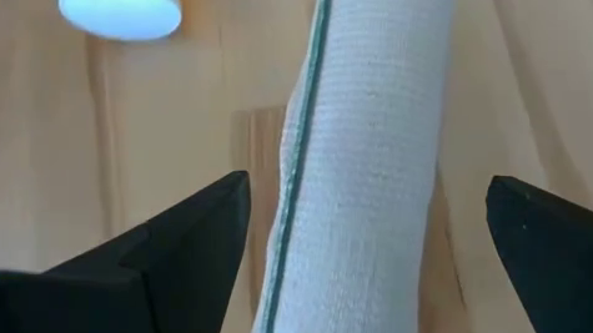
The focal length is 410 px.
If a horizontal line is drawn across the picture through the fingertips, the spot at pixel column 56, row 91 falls above it.
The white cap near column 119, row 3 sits 16.5 centimetres from the camera.
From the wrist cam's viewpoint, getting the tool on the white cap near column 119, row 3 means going up.
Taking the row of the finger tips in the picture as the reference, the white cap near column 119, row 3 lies above it.
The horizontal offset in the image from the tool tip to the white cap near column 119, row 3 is 9.8 centimetres to the left.
